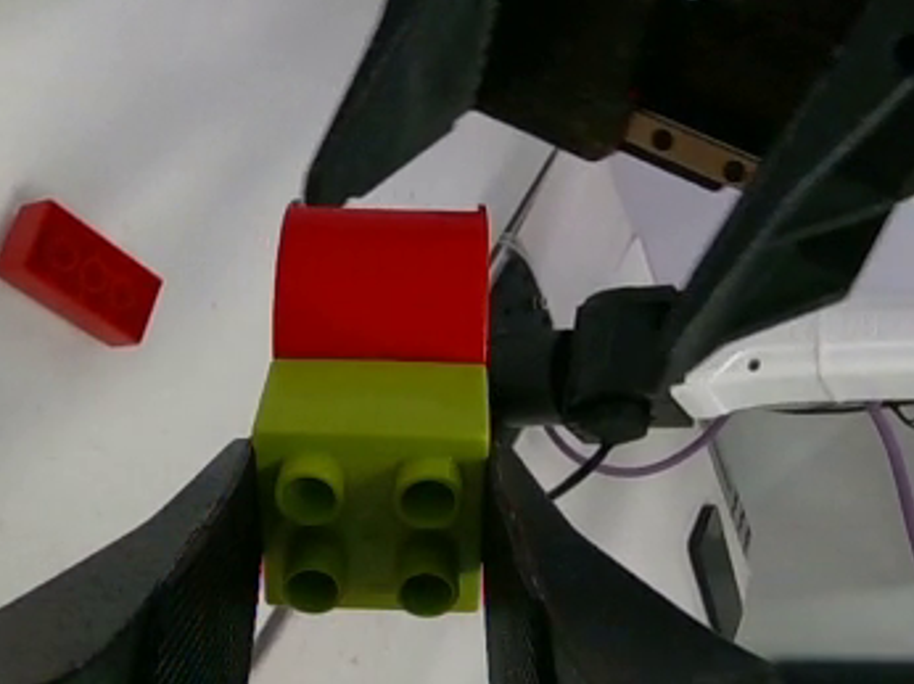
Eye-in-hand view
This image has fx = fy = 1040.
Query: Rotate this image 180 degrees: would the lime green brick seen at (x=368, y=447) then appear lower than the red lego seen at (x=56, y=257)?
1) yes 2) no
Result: 2)
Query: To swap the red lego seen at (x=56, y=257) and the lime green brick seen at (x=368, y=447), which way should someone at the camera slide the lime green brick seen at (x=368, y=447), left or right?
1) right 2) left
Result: 2)
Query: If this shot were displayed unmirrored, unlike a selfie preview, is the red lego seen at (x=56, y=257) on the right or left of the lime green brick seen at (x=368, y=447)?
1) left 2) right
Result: 1)
